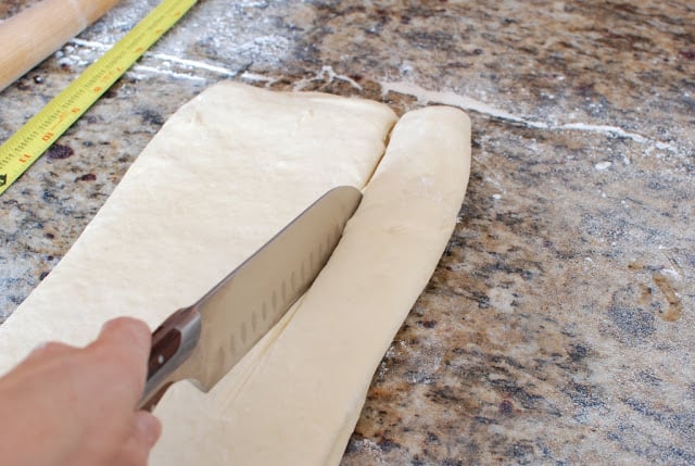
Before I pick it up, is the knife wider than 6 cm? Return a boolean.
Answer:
false
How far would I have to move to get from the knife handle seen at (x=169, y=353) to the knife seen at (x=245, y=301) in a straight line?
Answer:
9.2 cm
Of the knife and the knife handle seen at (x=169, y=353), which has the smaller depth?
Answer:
the knife handle
